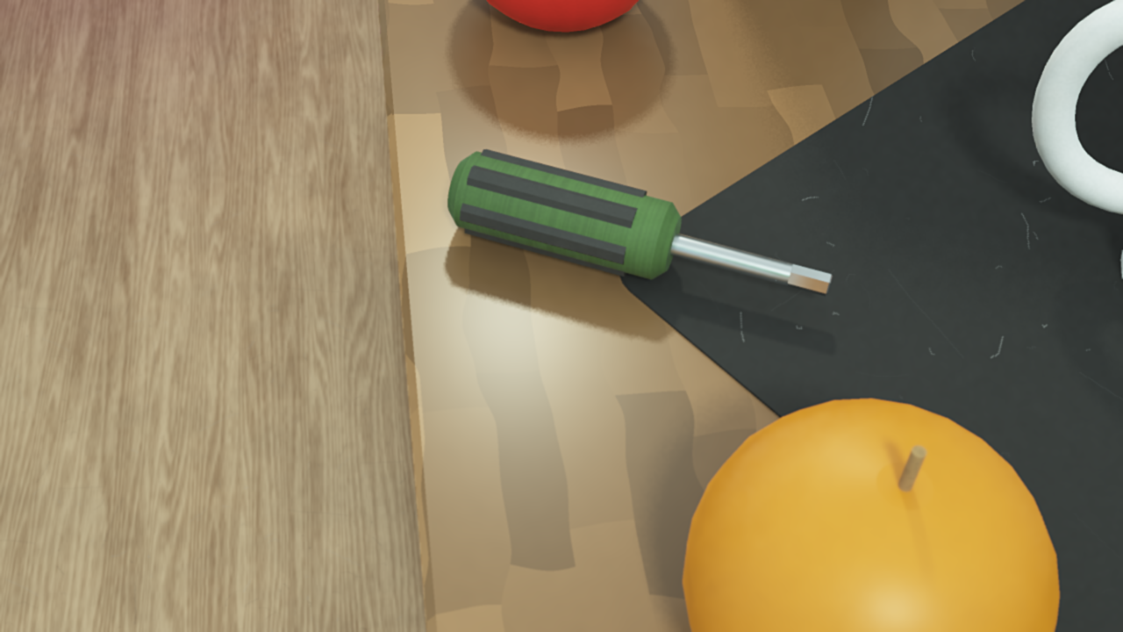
farther of pixel [955, 464] and pixel [598, 525]: pixel [598, 525]
camera-to-pixel [21, 420] distance: 111.3 centimetres
measured depth of the screwdriver at pixel [593, 222]: 33.8 centimetres
pixel [817, 549] z-depth: 23.2 centimetres
farther from camera (pixel [1089, 49] vs pixel [948, 631]): pixel [1089, 49]
pixel [671, 586] camera range: 29.3 centimetres
the screwdriver at pixel [593, 222] ↔ pixel [21, 420] distance: 90.1 centimetres
